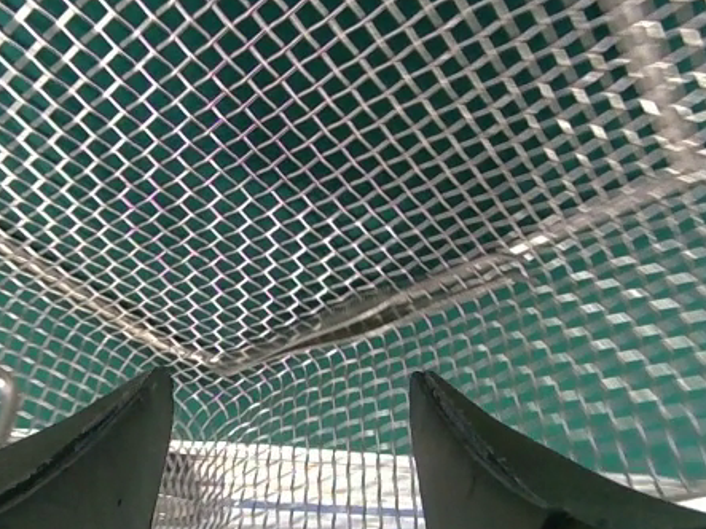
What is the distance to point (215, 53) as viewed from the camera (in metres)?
0.122

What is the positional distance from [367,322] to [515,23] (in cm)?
9.1

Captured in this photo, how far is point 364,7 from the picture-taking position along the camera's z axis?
11.5 cm

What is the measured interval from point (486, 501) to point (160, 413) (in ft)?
0.250

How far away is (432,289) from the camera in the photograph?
0.562ft

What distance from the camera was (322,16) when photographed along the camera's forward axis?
0.116 m

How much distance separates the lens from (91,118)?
133 mm

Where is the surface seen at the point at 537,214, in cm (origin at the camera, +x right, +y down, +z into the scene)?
(4.4, -1.2, 15.2)

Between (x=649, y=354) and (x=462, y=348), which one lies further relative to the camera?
(x=462, y=348)

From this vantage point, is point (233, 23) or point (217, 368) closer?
point (233, 23)

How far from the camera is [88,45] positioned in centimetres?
12.0

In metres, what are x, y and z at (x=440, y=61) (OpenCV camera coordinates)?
(0.016, -0.038, 0.123)

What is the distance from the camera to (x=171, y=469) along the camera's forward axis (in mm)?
193

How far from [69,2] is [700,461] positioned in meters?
0.146

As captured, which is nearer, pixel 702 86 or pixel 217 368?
pixel 702 86

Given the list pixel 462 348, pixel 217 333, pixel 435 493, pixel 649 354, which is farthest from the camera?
pixel 217 333

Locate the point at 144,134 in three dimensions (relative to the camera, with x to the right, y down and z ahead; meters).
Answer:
(-0.046, -0.028, 0.136)

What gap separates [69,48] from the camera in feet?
0.396

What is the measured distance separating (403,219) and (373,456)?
2.48 inches

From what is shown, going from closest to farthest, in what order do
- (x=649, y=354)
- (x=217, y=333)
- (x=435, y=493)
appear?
(x=435, y=493) < (x=649, y=354) < (x=217, y=333)

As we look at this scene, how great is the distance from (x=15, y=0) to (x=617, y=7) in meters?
0.109

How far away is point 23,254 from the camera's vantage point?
16.2 centimetres
